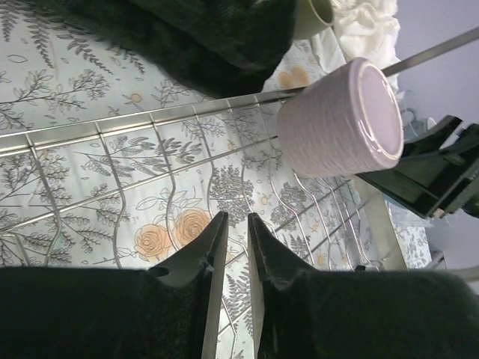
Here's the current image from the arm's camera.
Is the gripper lined up with the mug at (340, 120) to within 5 centimetres? Write 1 for yes and 0 for no. 0
Robot self-check: advance 5.3 centimetres in gripper direction; still short of the mug at (340, 120)? Write 1 for yes and 0 for no. 1
